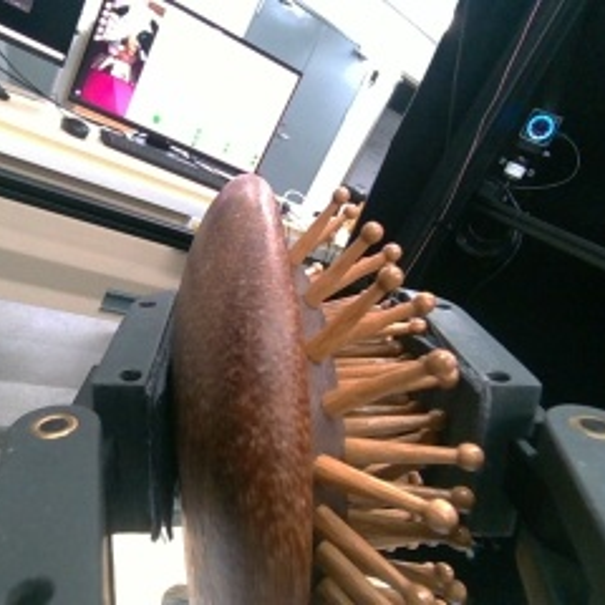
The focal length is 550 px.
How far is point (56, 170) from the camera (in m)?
1.158
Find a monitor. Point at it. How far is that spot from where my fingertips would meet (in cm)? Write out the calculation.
Where the fingertips would meet: pixel (282, 339), depth ≈ 11.4 cm
Monitor: pixel (172, 76), depth ≈ 156.2 cm
Forward = object depth - fingertip depth = 156.2 - 11.4 = 144.8 cm
Right of the fingertips ≈ -19.1 cm
Down from the fingertips ≈ -65.4 cm
Distance = √(forward² + right² + down²) = √(144.8² + (-19.1)² + (-65.4)²) = 160.0 cm
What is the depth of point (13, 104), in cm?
132.0
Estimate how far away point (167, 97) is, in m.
1.587
